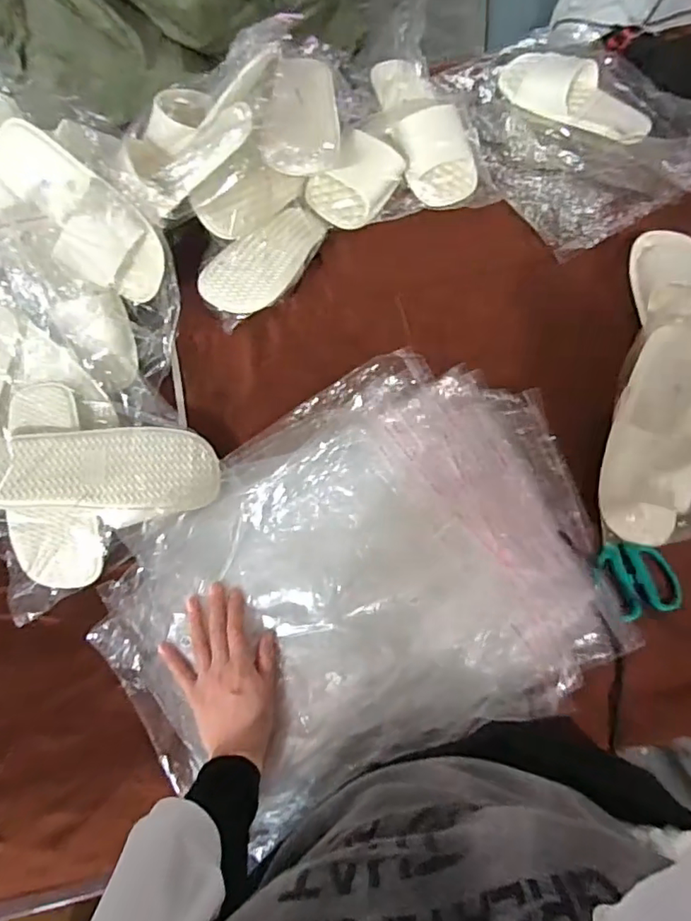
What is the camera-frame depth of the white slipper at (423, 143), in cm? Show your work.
Edges: (394, 59), (453, 207)
Physical size across the view: about 23.1 cm
Size in the image = sqrt((453 - 394)^2 + (207 - 59)^2) = 159 px
Focal length: about 540 px
Depth = focal length * physical size / size in the image = 540 * 23.1 / 159 = 78.5 cm
